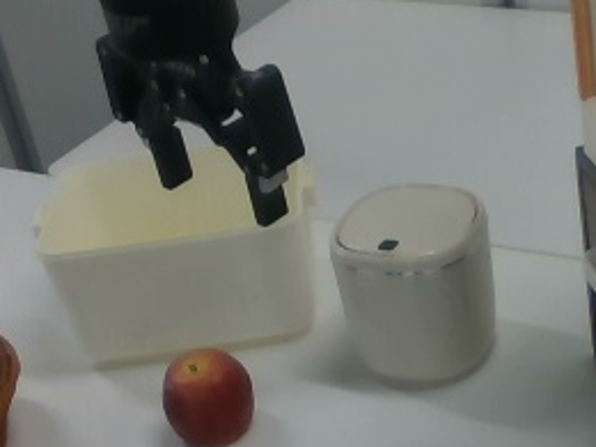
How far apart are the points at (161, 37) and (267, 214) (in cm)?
12.6
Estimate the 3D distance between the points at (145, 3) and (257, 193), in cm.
13.1
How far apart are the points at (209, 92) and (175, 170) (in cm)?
10.8
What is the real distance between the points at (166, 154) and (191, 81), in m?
0.09
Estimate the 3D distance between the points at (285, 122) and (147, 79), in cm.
9.2
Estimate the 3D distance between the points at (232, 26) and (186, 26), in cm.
3.3
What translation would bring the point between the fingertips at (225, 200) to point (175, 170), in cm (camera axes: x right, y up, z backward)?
-3.6, 2.1, -1.8
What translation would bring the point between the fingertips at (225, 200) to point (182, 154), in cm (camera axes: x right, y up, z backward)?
-3.1, 3.1, -1.9
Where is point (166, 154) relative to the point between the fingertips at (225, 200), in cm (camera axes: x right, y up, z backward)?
-4.0, 3.0, -0.8
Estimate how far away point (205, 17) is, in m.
0.78
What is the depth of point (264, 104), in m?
0.79
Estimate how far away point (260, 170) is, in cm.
81.9
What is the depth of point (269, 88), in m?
0.79
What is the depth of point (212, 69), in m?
0.79
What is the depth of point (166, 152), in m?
0.89
